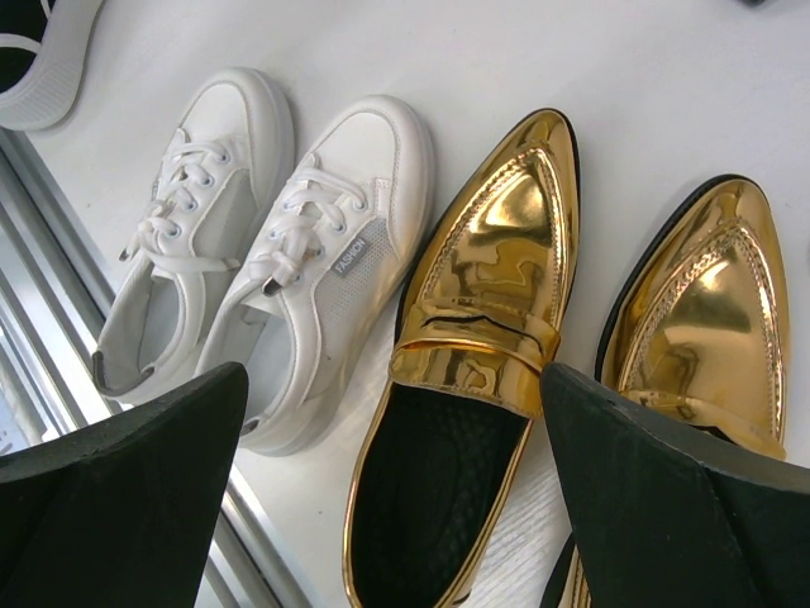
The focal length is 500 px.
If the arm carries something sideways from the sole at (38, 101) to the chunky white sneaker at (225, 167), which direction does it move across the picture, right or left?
right
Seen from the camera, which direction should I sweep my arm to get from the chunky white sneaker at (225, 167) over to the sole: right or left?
left
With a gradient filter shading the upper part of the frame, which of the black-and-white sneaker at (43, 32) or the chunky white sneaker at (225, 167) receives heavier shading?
the black-and-white sneaker
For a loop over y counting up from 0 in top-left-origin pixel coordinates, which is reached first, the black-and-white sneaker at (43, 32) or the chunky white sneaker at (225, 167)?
the black-and-white sneaker
